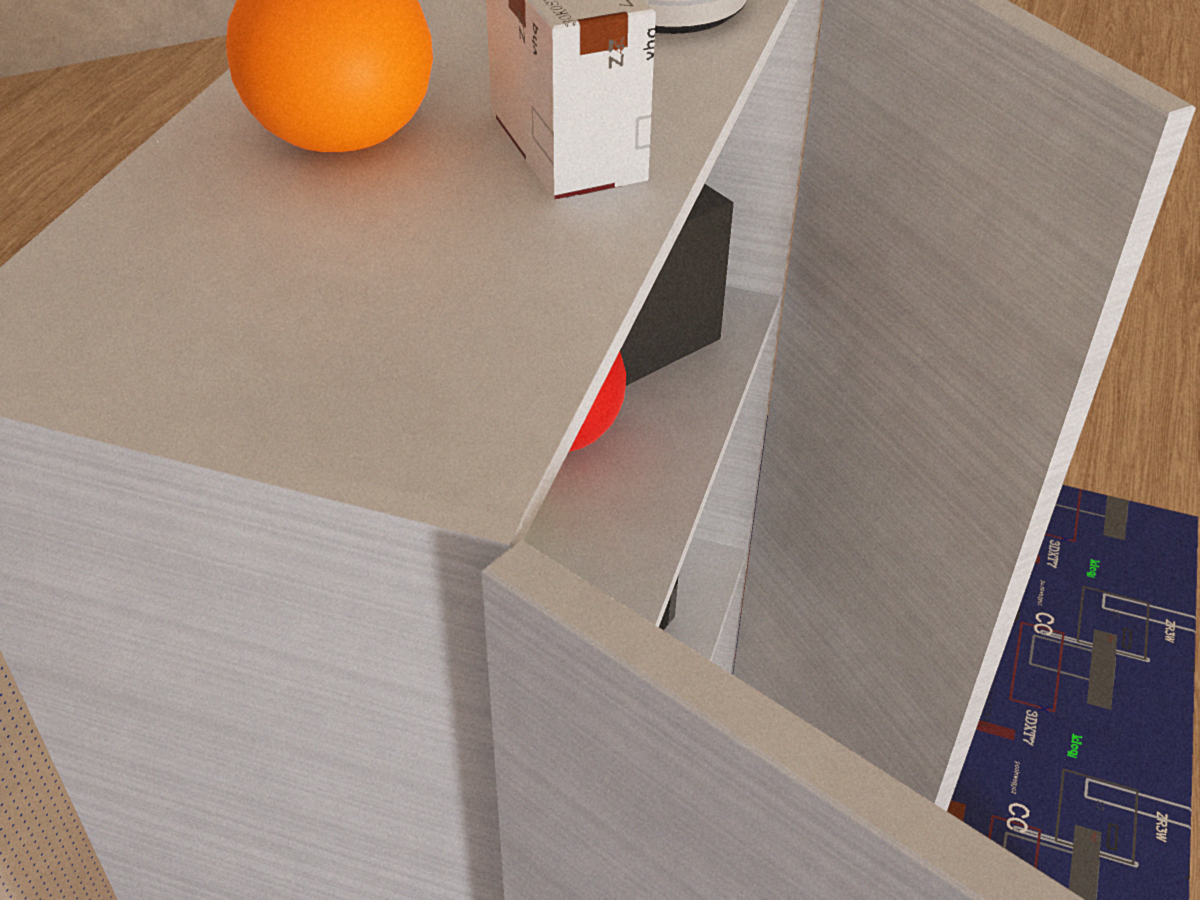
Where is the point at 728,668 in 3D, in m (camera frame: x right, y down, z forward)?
(0.098, 0.166, 1.000)

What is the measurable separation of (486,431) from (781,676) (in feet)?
2.053

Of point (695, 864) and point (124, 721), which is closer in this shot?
point (695, 864)

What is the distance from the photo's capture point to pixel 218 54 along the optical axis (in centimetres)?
362.5

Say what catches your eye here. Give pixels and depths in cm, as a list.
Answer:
- box (574, 88): 41.0 cm

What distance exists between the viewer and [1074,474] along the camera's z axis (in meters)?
2.440

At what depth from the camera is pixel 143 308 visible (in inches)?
15.31

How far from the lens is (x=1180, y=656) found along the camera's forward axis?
1.131 metres

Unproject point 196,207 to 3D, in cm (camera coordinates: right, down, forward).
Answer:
(-13.2, -7.9, 42.9)

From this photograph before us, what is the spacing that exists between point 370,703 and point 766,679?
1.991ft

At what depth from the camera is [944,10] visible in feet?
1.877

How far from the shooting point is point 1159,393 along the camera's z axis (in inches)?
102.97

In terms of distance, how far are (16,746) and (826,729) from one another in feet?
1.966

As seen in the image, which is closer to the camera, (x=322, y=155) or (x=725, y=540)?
(x=322, y=155)

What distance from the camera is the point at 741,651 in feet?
3.219

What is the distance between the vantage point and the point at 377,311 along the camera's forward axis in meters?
0.390

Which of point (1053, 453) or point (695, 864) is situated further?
point (1053, 453)

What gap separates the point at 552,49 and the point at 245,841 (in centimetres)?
29.8
